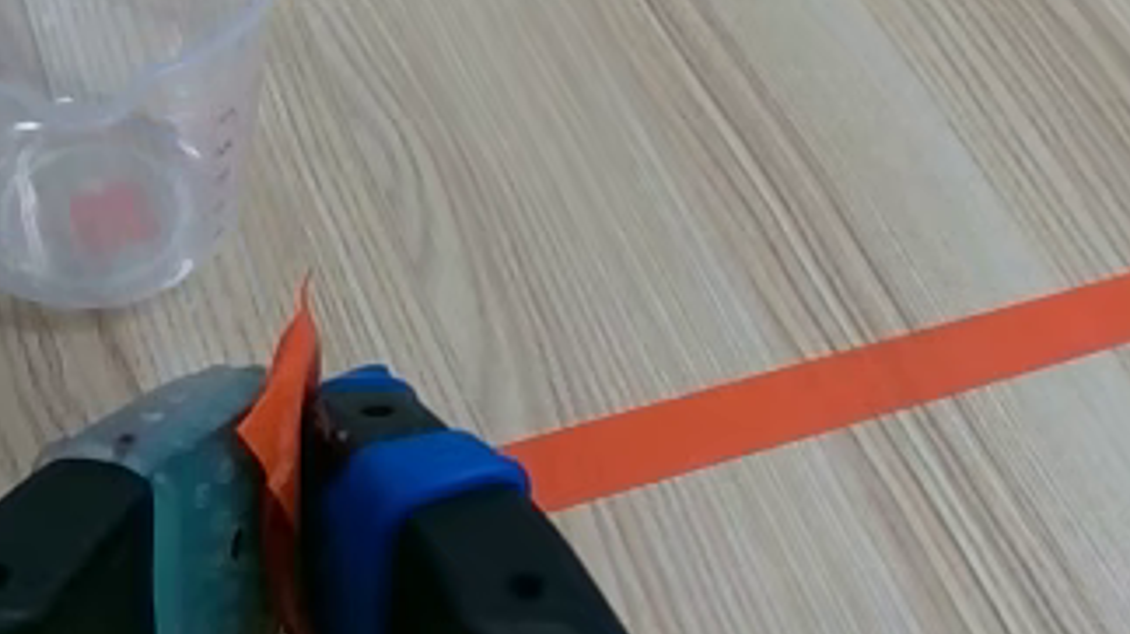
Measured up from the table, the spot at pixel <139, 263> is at 0.6 in.
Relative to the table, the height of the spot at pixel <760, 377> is 0.0 in.
